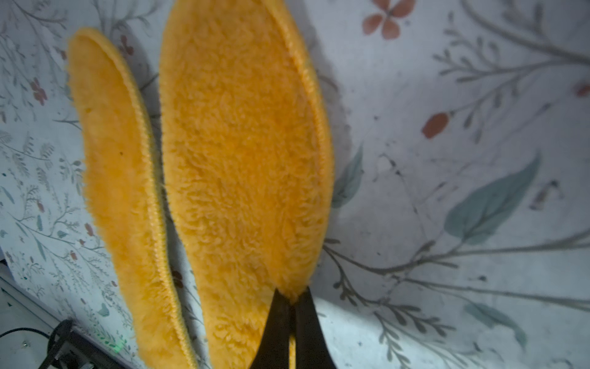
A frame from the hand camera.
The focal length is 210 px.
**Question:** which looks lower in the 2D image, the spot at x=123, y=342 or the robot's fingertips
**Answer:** The spot at x=123, y=342 is lower in the 2D image.

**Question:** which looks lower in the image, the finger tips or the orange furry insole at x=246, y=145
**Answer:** The finger tips are lower in the image.

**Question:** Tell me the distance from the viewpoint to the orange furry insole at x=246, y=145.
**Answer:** It's roughly 3 inches from the lens.

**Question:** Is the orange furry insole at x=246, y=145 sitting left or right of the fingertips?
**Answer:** Easy: left.

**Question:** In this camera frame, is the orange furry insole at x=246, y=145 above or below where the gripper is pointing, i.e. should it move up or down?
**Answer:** That's a move up.

